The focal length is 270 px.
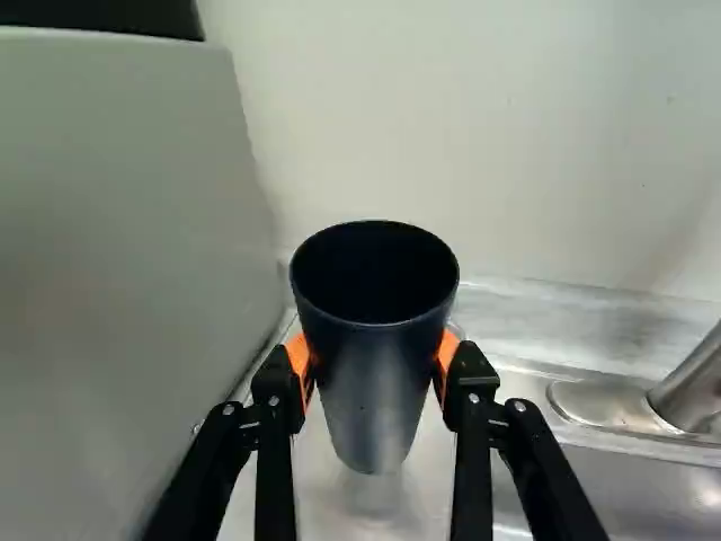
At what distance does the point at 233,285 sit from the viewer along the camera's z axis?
0.889ft

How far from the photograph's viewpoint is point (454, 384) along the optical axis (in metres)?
0.126

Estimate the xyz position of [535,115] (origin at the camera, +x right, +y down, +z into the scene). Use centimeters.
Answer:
(15.9, -16.1, 25.8)

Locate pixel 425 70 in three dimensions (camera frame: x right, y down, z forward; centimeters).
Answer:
(5.2, -20.2, 25.7)

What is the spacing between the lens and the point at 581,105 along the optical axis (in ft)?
0.808

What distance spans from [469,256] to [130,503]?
398mm

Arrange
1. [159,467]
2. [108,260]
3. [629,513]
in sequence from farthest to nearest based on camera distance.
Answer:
[629,513]
[159,467]
[108,260]

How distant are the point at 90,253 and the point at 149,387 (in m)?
0.104

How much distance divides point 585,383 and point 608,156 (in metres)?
0.262

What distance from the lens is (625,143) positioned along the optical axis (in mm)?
255

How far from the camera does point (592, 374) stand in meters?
0.347

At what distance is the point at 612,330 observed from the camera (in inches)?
13.49

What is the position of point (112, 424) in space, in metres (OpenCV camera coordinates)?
(-0.167, 0.092, 0.170)

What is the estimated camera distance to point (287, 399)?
0.124m

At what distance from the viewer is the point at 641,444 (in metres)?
0.275

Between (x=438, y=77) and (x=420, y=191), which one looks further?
(x=420, y=191)

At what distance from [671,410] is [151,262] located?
0.500m

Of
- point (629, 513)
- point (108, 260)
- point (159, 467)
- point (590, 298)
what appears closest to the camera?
point (108, 260)

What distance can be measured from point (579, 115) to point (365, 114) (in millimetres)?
208

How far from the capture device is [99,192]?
0.145 m

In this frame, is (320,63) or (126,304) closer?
(126,304)

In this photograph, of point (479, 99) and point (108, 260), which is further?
point (479, 99)

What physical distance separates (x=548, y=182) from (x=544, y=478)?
0.294 m
